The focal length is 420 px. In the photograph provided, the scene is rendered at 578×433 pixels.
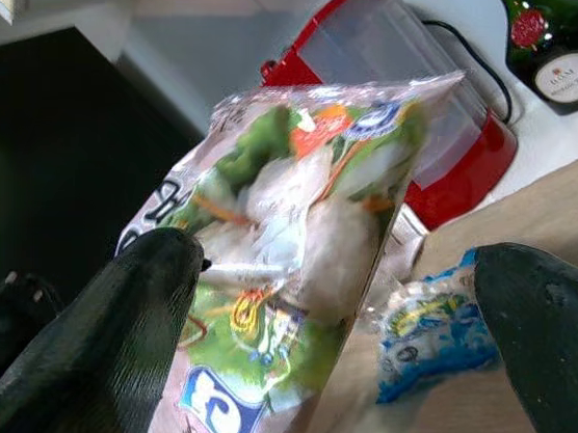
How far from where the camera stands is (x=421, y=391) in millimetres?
296

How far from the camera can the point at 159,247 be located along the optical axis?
86 mm

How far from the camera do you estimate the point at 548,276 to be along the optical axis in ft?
0.243

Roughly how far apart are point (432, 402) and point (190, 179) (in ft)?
0.710

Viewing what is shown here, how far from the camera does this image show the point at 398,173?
0.142 metres

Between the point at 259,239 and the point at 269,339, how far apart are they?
40 millimetres

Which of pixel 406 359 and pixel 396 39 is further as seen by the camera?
pixel 396 39

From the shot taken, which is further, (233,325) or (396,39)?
(396,39)

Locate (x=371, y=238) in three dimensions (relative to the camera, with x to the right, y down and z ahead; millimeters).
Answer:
(27, 7, 135)

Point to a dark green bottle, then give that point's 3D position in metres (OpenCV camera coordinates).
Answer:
(549,36), at (0.279, -0.193, 0.438)

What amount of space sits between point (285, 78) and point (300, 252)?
1.277 ft

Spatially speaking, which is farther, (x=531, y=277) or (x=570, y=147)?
(x=570, y=147)

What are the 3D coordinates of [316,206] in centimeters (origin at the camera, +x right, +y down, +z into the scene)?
(0.9, -0.4, 14.6)

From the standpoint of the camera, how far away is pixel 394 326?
353 millimetres

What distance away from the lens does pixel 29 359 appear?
5.9 centimetres

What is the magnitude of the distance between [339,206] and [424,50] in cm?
44.6

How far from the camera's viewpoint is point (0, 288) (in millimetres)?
258

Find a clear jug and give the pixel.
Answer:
[388,50]

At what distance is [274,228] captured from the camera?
15.4 cm
